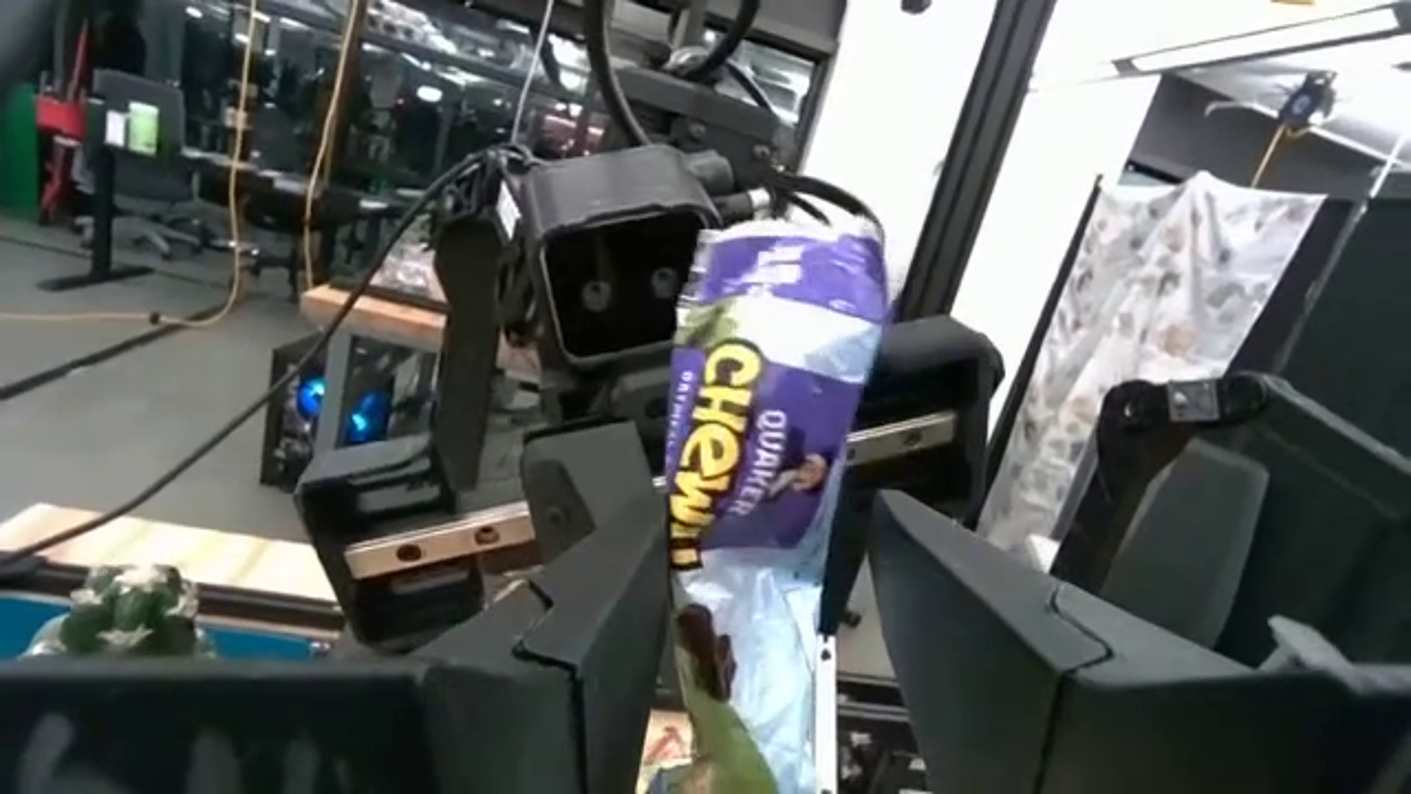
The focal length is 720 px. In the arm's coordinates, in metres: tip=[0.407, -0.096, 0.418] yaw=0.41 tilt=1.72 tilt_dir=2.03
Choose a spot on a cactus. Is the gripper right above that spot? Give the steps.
Cactus: at (128, 618)
Where the gripper would land: (776, 527)
Gap right in the image ≈ -0.109 m
Gap up in the image ≈ 0.018 m (measured in the arm's xy plane; from this camera angle, the point appears below the landing spot)
Image right, in the arm's axes = (cos(yaw), sin(yaw)) = (cos(0.41), sin(0.41)) = (0.917, 0.399)
Image up, in the arm's axes = (-sin(yaw), cos(yaw)) = (-0.399, 0.917)
Move = gap right * image right + gap up * image up = -0.109 * (0.917, 0.399) + 0.018 * (-0.399, 0.917) = (-0.107, -0.027) m
New position = tip + move = (0.407, -0.096) + (-0.107, -0.027) = (0.300, -0.123) m
Length of the move = sqrt((-0.107)^2 + (-0.027)^2) = 0.110 m
Lined up (within 0.02 m)? 0.110 >= 0.02, so no
